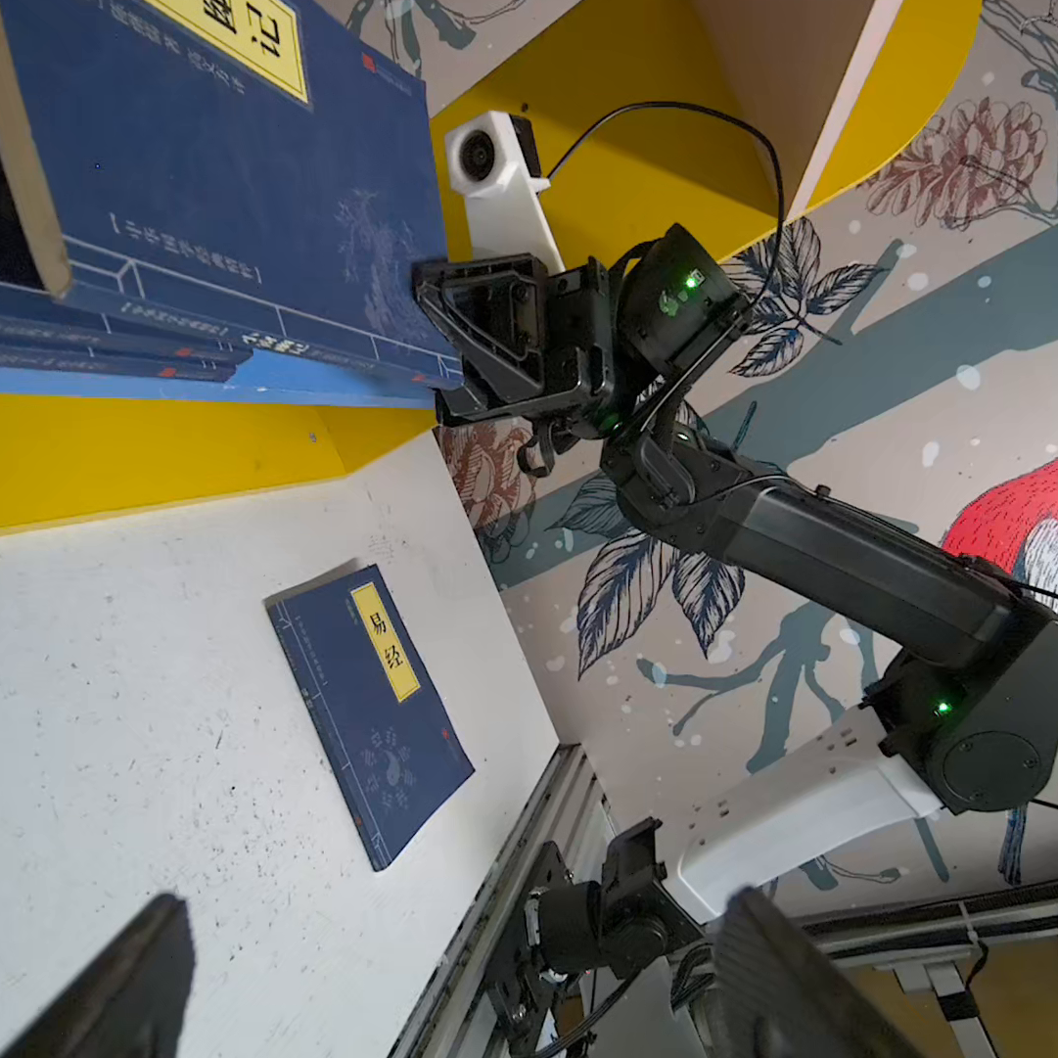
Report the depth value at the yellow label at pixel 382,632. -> Roughly 539 mm from the viewpoint.
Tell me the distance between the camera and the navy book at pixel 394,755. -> 500 mm or so.
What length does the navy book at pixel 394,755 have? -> I'd put the navy book at pixel 394,755 at 184 mm.
